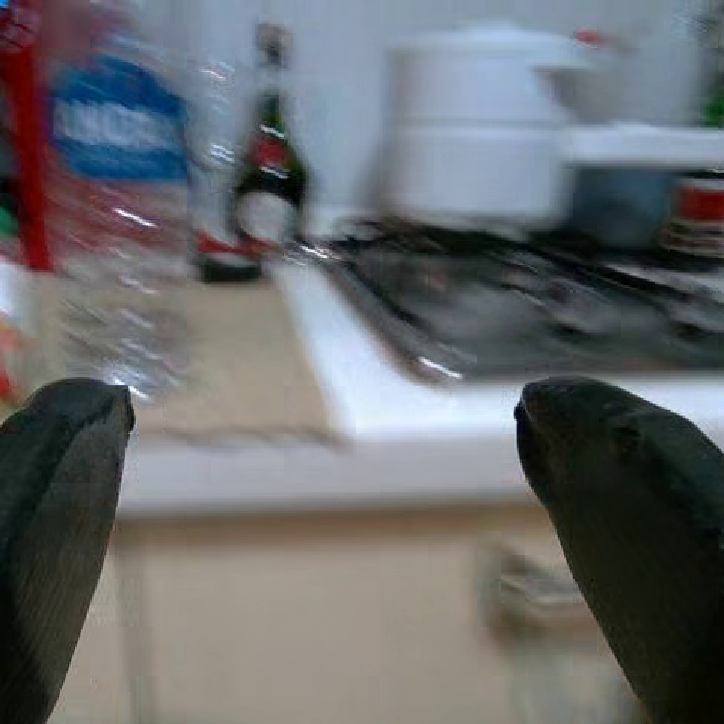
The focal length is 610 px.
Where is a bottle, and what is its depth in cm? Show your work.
Position in the image: (118, 211)
Edges: (47, 199), (187, 199)
Apparent size = 187 − 47 = 140 px
Physical size ≈ 6.9 cm
Depth = focal length × physical size / apparent size = 610 × 6.9 / 140 = 30.1 cm
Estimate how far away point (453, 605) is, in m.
0.356
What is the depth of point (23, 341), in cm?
29.1
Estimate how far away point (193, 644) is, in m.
0.354
